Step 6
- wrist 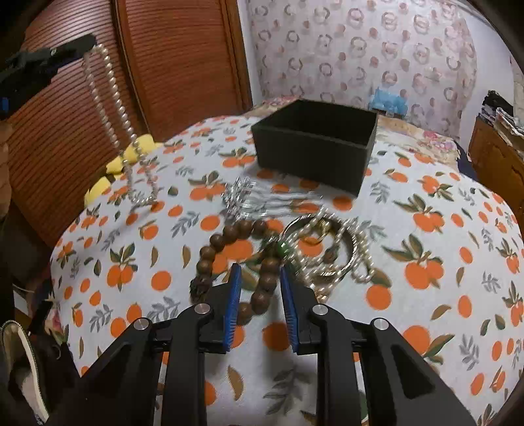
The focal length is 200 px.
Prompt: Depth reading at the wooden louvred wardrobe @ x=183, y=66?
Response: Around 74.4 cm.

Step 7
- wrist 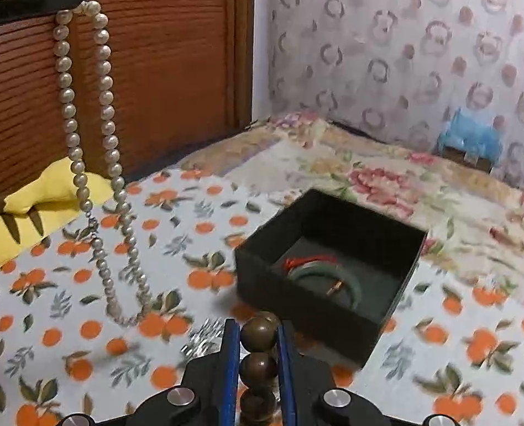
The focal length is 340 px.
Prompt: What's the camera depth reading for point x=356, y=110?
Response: Around 206.6 cm.

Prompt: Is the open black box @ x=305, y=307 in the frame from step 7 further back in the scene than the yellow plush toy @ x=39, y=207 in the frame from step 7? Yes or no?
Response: No.

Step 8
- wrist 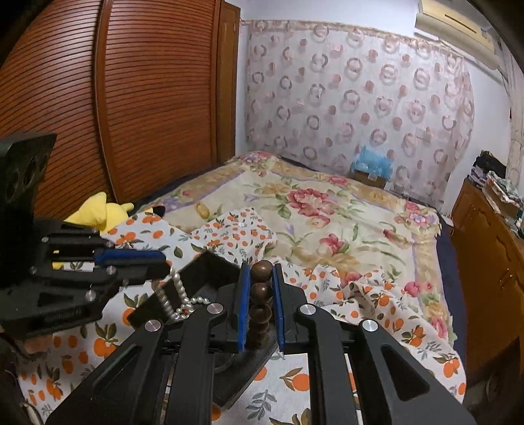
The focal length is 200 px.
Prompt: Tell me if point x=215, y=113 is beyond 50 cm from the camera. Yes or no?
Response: Yes.

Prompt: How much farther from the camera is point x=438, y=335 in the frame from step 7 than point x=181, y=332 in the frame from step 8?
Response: 18.7 cm.

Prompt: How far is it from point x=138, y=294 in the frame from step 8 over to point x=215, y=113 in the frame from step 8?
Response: Around 117.8 cm.

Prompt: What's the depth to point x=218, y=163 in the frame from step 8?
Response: Around 131.8 cm.

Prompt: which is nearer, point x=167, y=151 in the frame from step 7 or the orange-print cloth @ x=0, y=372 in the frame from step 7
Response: The orange-print cloth @ x=0, y=372 in the frame from step 7.

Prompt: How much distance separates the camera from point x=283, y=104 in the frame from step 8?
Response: Around 175.2 cm.

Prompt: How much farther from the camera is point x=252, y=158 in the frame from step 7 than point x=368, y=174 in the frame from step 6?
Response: 92.5 cm.

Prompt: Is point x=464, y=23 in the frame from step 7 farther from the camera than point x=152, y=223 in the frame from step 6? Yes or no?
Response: Yes.

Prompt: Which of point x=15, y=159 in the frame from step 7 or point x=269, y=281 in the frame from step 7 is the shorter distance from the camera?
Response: Point x=269, y=281 in the frame from step 7.

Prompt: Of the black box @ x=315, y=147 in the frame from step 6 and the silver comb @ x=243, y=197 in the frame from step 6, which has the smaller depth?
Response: The black box.

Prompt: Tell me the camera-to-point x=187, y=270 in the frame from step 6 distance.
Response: Around 16.2 cm.

